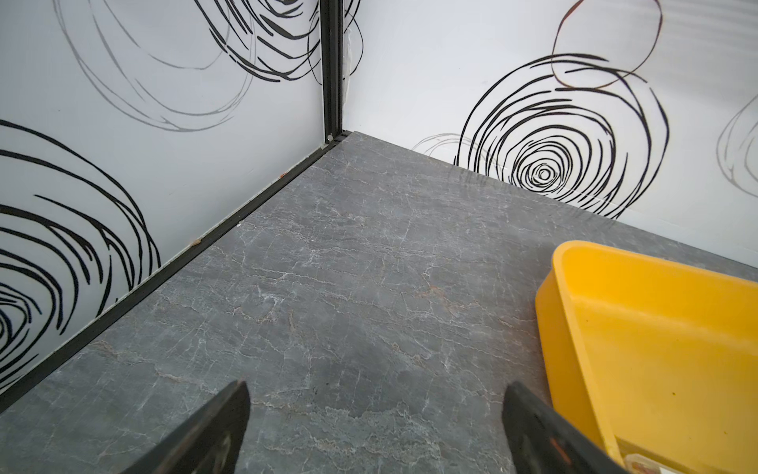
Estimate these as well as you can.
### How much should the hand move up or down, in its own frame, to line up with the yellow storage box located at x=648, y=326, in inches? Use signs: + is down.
+5.1

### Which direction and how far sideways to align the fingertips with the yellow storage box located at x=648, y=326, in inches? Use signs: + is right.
+12.2

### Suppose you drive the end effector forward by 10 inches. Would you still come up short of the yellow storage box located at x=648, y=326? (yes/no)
no

